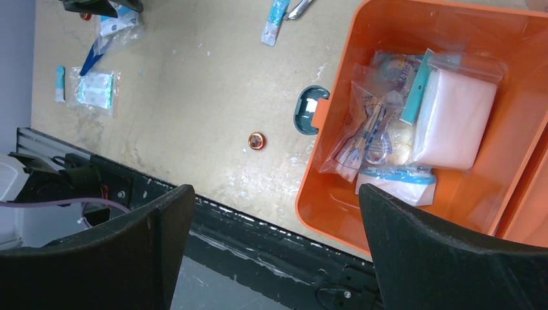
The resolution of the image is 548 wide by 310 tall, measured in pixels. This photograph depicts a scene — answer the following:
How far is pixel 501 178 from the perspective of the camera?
238 millimetres

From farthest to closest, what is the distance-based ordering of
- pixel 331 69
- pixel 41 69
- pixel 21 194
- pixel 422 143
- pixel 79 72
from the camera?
pixel 41 69 > pixel 79 72 > pixel 21 194 > pixel 331 69 > pixel 422 143

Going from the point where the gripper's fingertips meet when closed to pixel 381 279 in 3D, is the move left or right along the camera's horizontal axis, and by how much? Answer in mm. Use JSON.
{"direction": "right", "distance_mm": 45}

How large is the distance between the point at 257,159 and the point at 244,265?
17.2 centimetres

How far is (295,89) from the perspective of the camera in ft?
1.292

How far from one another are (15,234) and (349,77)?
0.903 meters

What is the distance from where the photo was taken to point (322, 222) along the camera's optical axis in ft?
0.941

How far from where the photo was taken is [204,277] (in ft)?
1.577

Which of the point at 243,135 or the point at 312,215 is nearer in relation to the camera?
the point at 312,215

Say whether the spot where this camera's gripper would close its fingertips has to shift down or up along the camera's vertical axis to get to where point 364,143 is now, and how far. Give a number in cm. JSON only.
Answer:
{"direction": "up", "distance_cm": 3.3}

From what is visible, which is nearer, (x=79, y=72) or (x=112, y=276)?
(x=112, y=276)

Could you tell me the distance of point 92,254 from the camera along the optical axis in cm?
6.8

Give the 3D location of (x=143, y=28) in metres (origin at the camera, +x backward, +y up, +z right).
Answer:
(-0.492, 0.233, -0.241)

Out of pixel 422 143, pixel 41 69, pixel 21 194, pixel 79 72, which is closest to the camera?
pixel 422 143

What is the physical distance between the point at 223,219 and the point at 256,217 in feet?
0.199

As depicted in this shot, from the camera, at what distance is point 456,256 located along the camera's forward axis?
2.68 inches

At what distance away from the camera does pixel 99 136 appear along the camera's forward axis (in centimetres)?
56.5

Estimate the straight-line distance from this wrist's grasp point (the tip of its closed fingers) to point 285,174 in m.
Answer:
0.262

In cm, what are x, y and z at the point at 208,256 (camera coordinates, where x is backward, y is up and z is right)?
(-47.3, -16.4, -12.0)

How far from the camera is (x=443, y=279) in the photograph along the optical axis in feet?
0.242

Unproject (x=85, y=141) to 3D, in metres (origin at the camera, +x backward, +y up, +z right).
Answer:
(-0.585, 0.038, -0.408)

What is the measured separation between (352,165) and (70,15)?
0.642m

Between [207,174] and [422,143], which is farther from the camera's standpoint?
[207,174]

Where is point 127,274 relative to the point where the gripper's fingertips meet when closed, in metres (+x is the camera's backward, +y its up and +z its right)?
(0.066, -0.019, -0.044)

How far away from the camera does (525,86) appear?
10.34 inches

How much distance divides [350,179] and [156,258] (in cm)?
25.9

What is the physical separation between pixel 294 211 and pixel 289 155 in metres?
0.082
